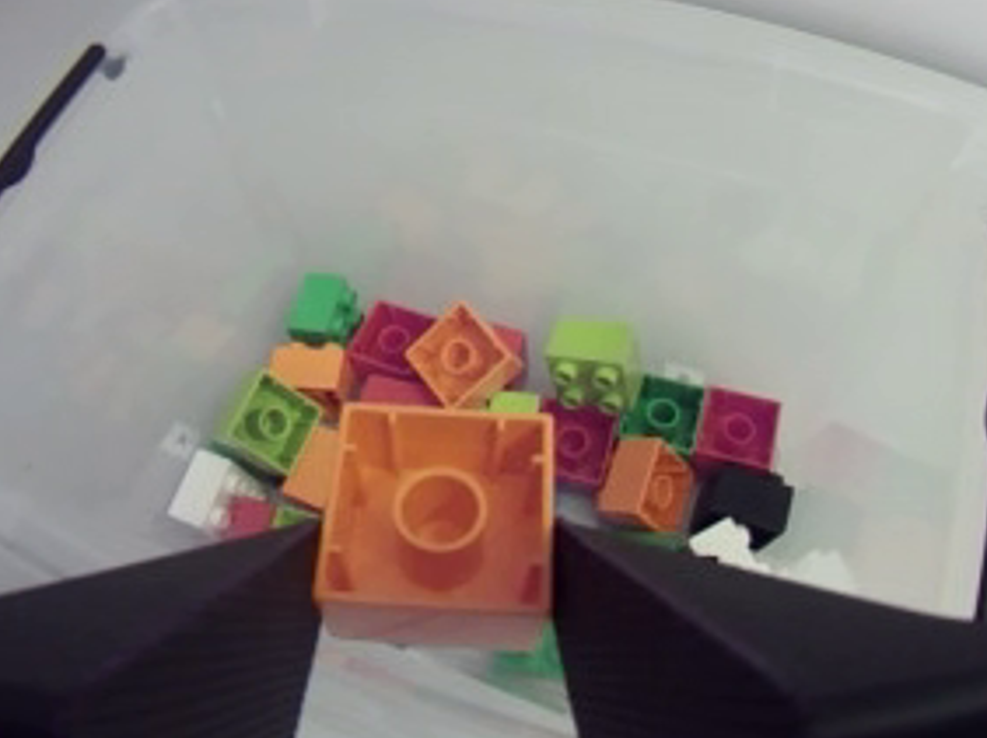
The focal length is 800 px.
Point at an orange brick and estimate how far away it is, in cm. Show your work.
Location: (435, 515)
Edges: (430, 641), (444, 410)
Apparent span = sqrt((444 - 430)^2 + (641 - 410)^2) = 231 px
True span ≈ 4.1 cm
Distance = focal length * true span / apparent span = 800 * 4.1 / 231 = 14.2 cm
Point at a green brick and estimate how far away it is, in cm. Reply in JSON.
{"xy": [274, 417], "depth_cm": 31.6}
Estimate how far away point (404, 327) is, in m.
0.352
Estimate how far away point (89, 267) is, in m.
0.253
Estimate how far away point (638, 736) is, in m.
0.086
